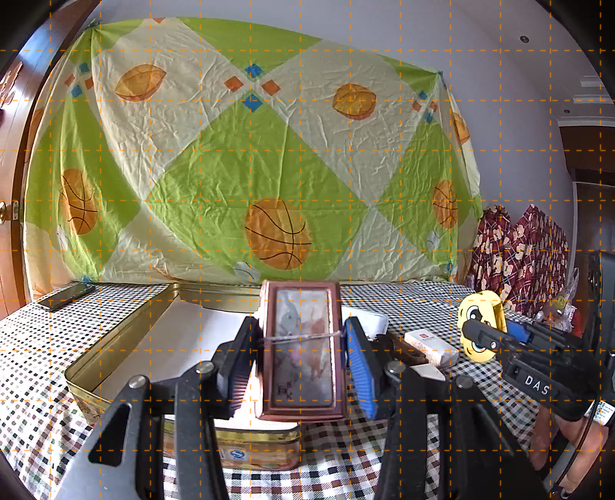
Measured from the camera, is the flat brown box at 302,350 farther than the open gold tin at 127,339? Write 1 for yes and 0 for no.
0
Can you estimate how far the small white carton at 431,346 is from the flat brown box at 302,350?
235 mm.
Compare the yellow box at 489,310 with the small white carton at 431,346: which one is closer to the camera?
The yellow box.
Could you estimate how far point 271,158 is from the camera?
480 mm.
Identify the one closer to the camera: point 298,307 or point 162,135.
Point 298,307.
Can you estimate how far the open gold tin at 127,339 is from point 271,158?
440 mm.
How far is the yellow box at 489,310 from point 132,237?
622 mm.
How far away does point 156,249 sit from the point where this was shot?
464 mm.
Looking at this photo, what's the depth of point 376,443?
143 mm.
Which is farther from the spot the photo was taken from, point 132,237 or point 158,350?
Point 132,237.
